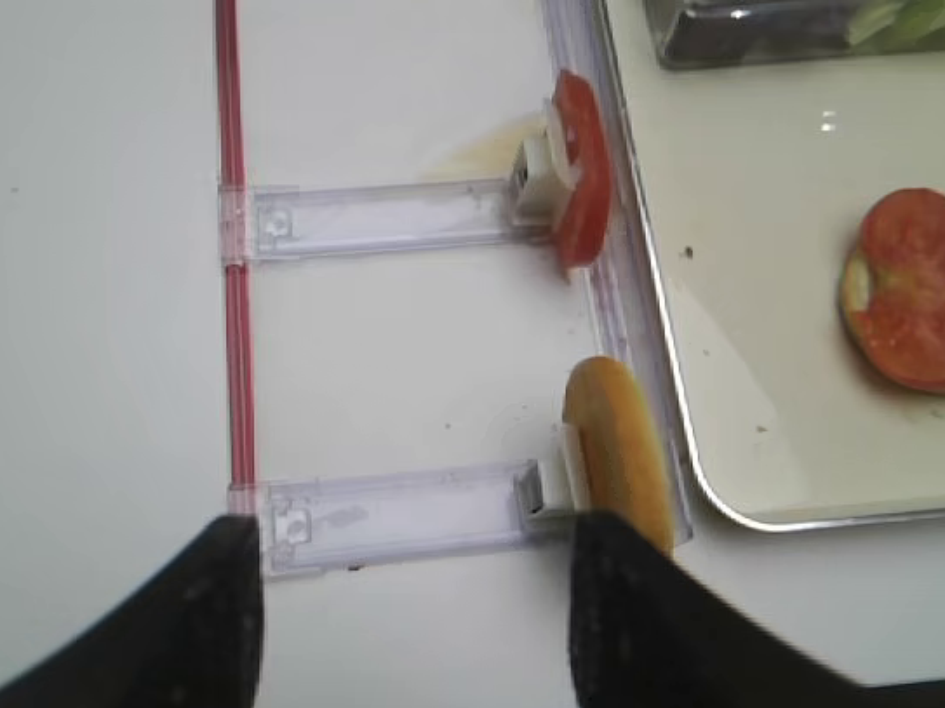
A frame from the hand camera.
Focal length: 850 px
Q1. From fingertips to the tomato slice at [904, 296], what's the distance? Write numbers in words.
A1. Thirty-four centimetres

